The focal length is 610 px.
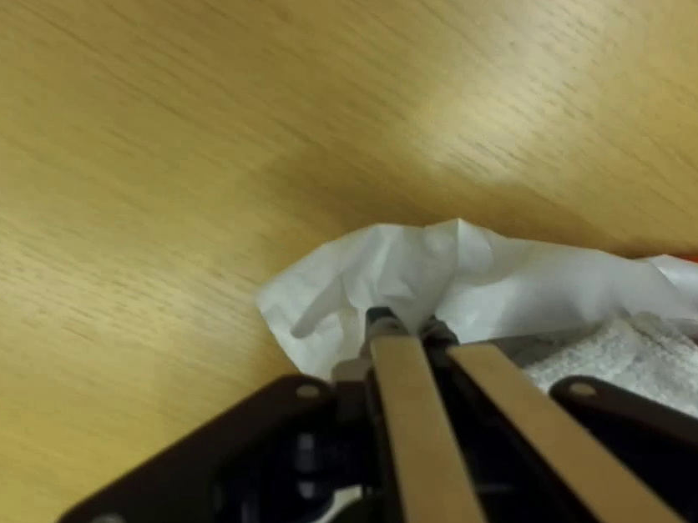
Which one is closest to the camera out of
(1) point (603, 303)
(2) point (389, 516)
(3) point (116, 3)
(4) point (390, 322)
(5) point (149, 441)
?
(2) point (389, 516)

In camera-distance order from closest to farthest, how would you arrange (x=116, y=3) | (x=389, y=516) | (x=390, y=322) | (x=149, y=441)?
(x=389, y=516) → (x=390, y=322) → (x=116, y=3) → (x=149, y=441)

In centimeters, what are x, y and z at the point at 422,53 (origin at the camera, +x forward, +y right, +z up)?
(19.9, 2.3, 6.6)

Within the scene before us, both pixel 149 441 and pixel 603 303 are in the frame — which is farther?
pixel 149 441

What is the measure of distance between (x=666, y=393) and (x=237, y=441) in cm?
15.3

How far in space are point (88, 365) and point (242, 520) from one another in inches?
6.66

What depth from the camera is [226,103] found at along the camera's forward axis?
199 millimetres

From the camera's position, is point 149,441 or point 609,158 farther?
point 149,441

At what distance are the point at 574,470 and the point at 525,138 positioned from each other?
0.144 m

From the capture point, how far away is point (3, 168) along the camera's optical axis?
200 millimetres

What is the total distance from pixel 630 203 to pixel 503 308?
2.85 inches

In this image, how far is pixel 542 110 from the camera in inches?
8.32

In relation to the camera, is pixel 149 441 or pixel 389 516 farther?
pixel 149 441

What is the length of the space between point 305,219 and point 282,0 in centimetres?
7.3

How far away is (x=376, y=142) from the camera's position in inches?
8.27

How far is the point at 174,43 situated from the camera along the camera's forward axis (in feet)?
0.619

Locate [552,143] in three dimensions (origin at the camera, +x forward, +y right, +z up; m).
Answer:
(0.217, 0.069, 0.041)

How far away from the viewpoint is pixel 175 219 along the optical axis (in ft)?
0.706

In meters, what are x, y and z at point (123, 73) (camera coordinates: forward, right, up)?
(0.191, -0.072, 0.060)

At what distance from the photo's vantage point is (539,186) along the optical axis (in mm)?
224

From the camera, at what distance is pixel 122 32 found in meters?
0.185

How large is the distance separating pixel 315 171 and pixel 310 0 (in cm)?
5.5

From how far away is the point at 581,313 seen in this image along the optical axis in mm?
204
